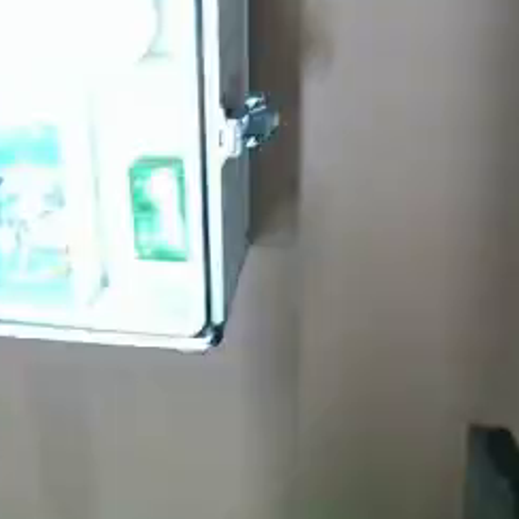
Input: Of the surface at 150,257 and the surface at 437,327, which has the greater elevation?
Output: The surface at 150,257.
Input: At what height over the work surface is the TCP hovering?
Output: Approx. 37.8 centimetres.
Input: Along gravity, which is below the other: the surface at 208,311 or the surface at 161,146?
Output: The surface at 161,146.
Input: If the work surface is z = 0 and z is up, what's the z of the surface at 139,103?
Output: Approx. 9.4 centimetres.
